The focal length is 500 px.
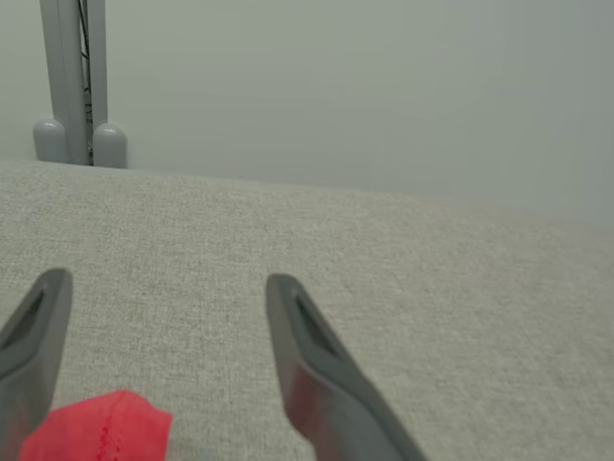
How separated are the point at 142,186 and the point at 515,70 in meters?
0.428

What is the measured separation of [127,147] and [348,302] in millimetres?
422

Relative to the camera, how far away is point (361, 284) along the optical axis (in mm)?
243

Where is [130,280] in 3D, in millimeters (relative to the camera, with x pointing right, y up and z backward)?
(-76, -22, -204)

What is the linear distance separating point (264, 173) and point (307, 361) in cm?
52.9

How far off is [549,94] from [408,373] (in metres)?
0.467

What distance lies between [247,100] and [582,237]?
338 millimetres

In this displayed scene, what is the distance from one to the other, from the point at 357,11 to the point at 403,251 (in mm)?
315

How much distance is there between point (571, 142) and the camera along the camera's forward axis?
0.621 metres

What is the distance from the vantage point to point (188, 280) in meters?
0.214

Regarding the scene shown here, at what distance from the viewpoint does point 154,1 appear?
0.466m

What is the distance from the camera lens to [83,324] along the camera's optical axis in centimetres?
17.8

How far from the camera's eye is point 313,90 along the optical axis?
54.6cm

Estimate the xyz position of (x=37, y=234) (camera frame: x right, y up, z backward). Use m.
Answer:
(-0.127, -0.001, -0.214)

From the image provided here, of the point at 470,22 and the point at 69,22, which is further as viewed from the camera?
the point at 470,22

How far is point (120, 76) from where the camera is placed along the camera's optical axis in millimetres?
506

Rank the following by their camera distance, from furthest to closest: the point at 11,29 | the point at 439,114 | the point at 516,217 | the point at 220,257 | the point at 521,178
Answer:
the point at 521,178 → the point at 439,114 → the point at 11,29 → the point at 516,217 → the point at 220,257

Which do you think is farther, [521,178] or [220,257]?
[521,178]

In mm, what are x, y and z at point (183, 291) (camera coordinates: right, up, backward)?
(-52, -26, -208)

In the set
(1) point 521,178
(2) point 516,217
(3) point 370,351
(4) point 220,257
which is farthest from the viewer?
(1) point 521,178

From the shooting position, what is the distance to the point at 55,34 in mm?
470

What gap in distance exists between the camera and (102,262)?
0.208 metres

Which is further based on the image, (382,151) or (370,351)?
(382,151)
